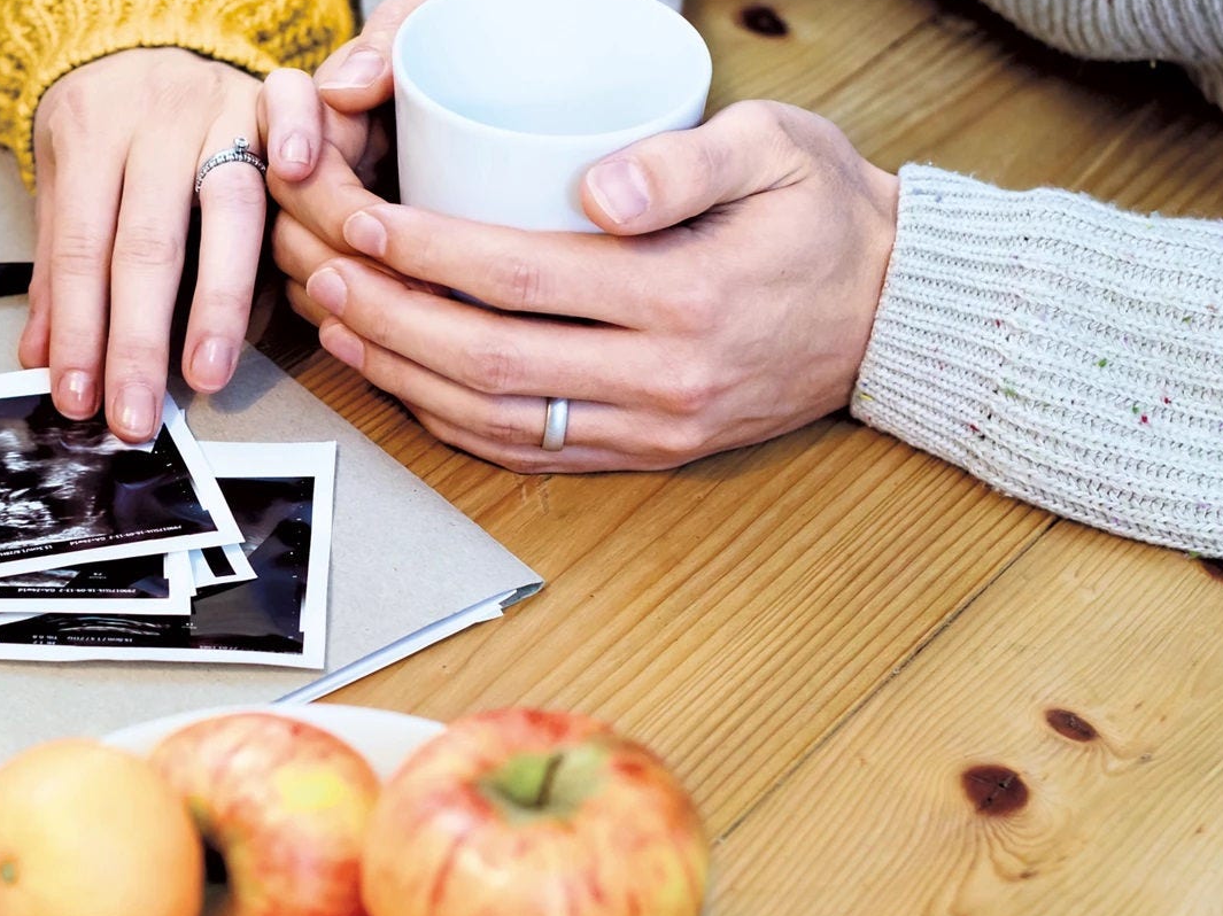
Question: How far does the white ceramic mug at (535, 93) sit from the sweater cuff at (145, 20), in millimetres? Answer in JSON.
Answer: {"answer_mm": 134}

